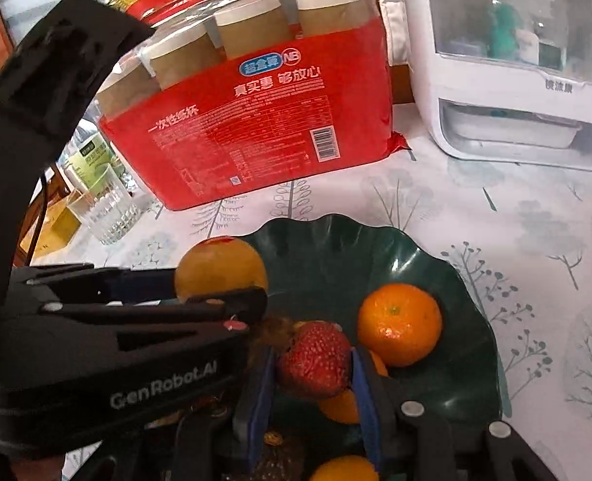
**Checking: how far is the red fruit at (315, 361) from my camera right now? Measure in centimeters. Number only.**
9.9

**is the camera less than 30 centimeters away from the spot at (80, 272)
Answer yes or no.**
yes

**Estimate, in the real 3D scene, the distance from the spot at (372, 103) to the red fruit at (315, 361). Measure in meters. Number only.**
0.239

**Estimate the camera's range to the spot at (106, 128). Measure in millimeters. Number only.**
238

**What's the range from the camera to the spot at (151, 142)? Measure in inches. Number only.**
10.1

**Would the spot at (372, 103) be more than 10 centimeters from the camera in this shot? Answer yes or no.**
yes

